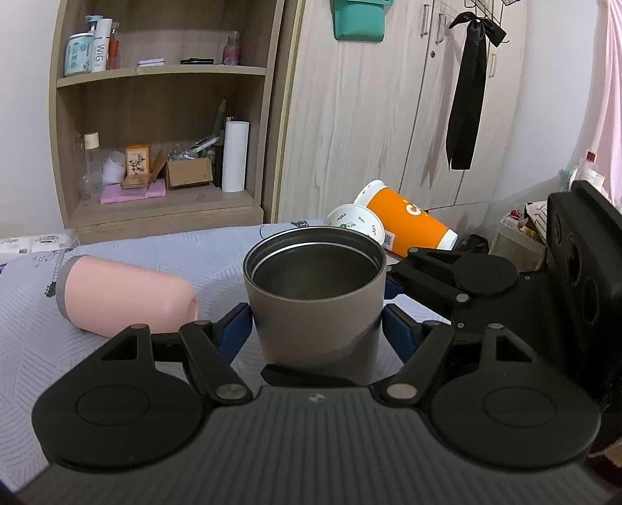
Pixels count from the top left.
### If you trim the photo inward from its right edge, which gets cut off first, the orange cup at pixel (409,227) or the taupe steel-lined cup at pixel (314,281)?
The orange cup.

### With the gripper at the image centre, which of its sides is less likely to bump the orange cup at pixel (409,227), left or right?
Left.

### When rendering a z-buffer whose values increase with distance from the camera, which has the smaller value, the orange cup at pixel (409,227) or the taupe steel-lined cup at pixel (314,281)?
The taupe steel-lined cup.

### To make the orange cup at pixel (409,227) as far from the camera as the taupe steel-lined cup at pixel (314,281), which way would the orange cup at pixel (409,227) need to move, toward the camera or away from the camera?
Toward the camera.

